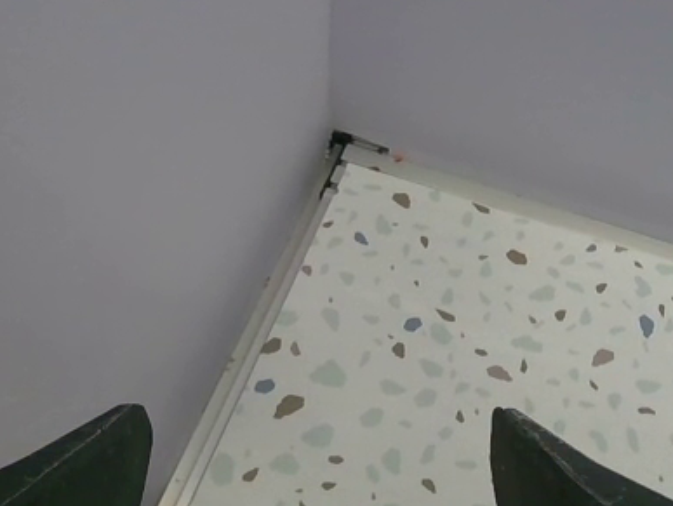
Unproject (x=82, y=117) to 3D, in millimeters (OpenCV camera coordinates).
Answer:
(-107, -57, 292)

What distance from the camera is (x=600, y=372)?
54.1 centimetres

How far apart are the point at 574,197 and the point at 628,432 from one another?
0.226 m

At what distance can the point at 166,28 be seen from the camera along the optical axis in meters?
0.336

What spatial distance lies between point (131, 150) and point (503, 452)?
26.3cm

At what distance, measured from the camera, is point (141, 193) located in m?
0.363

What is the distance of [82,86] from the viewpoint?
0.938 feet

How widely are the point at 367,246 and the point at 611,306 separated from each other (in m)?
0.217

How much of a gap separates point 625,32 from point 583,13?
0.033m

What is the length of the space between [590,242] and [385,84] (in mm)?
234

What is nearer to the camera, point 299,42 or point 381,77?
point 299,42

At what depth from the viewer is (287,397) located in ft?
1.722

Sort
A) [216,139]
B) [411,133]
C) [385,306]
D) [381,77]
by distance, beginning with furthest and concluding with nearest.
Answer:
1. [411,133]
2. [381,77]
3. [385,306]
4. [216,139]

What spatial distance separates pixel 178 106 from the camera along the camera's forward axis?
37.3 cm

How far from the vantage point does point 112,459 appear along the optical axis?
0.122m

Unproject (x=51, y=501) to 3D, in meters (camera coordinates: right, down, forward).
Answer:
(-0.041, 0.036, 0.096)

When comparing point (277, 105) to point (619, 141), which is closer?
point (277, 105)

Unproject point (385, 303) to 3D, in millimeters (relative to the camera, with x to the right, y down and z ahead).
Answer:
(41, 43, 572)

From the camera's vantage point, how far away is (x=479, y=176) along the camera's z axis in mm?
649

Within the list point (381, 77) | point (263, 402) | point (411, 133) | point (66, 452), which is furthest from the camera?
point (411, 133)

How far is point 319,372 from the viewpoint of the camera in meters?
0.537

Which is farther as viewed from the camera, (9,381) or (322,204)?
(322,204)

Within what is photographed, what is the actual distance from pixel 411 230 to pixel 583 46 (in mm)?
204
